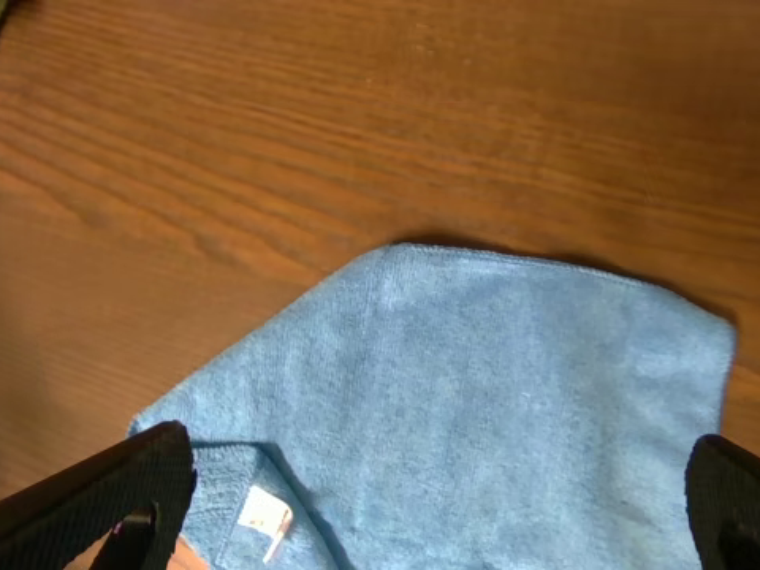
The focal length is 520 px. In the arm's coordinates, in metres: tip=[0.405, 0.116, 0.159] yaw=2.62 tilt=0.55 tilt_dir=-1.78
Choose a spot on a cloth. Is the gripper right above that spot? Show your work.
Cloth: at (467, 404)
Going straight down, the gripper lands at: (498, 382)
Gap right in the picture ≈ -0.015 m
Gap up in the picture ≈ -0.011 m
Picture right, in the arm's axes = (cos(yaw), sin(yaw)) = (cos(2.62), sin(2.62)) = (-0.867, 0.498)
Picture up, in the arm's axes = (-sin(yaw), cos(yaw)) = (-0.498, -0.867)
Move = gap right * picture right + gap up * picture up = -0.015 * (-0.867, 0.498) + (-0.011) * (-0.498, -0.867) = (0.018, 0.002) m
Goal = tip + move = (0.405, 0.116) + (0.018, 0.002) = (0.423, 0.118) m
Length of the move = sqrt(0.018^2 + 0.002^2) = 0.018 m
Lined up (within 0.02 m)? 0.018 < 0.02, so yes
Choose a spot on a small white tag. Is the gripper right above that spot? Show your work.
Small white tag: at (268, 515)
Going straight down, the gripper lands at: (498, 382)
Gap right in the picture ≈ -0.117 m
Gap up in the picture ≈ -0.069 m
Picture right, in the arm's axes = (cos(yaw), sin(yaw)) = (cos(2.62), sin(2.62)) = (-0.867, 0.498)
Picture up, in the arm's axes = (-sin(yaw), cos(yaw)) = (-0.498, -0.867)
Move = gap right * picture right + gap up * picture up = -0.117 * (-0.867, 0.498) + (-0.069) * (-0.498, -0.867) = (0.136, 0.002) m
Goal = tip + move = (0.405, 0.116) + (0.136, 0.002) = (0.541, 0.118) m
Length of the move = sqrt(0.136^2 + 0.002^2) = 0.136 m
Lined up (within 0.02 m)? 0.136 >= 0.02, so no
